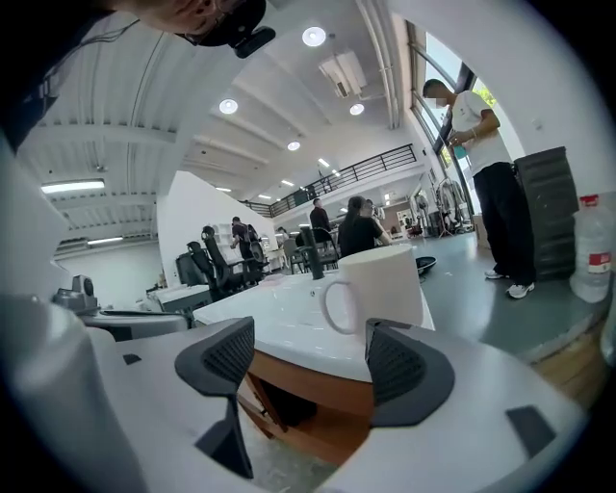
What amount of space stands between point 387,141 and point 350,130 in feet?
5.25

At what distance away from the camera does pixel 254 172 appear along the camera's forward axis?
7512mm

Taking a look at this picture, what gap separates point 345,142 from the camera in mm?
5374

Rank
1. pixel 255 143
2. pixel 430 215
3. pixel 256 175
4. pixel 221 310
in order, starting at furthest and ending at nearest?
pixel 256 175 > pixel 255 143 > pixel 430 215 > pixel 221 310

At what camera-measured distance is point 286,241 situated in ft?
6.99

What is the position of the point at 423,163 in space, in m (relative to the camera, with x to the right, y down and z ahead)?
(4.015, -2.979, 3.872)

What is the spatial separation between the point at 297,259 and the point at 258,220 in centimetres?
363.4

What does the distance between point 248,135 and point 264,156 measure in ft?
5.30

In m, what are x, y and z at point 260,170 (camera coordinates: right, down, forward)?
(-2.736, -4.340, 7.374)

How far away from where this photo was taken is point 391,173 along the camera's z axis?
4698mm

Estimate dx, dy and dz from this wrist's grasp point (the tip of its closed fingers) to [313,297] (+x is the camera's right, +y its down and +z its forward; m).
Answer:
(0.018, 0.078, 0.272)

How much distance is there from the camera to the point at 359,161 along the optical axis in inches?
213.01

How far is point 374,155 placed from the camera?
5.06 meters

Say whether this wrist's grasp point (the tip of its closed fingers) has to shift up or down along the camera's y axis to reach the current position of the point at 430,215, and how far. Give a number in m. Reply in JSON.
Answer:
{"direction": "up", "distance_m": 1.111}

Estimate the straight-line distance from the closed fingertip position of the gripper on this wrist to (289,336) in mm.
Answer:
125

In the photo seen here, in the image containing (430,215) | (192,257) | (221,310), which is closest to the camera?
(221,310)

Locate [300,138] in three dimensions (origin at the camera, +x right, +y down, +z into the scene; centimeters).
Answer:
(-40.2, -528.4, 600.0)

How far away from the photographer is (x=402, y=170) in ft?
14.75

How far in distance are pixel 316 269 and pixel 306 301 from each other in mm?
150

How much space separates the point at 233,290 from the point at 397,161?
6.63 meters

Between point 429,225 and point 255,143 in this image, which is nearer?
point 429,225

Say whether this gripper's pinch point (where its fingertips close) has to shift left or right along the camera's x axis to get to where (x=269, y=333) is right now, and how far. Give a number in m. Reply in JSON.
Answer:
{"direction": "left", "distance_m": 0.061}

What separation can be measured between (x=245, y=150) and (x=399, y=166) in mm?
6700

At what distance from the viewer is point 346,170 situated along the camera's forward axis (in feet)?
18.77

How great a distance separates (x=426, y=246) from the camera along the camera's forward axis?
2.69 metres

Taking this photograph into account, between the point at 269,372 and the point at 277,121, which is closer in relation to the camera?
the point at 269,372

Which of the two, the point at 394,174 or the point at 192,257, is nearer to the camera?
the point at 192,257
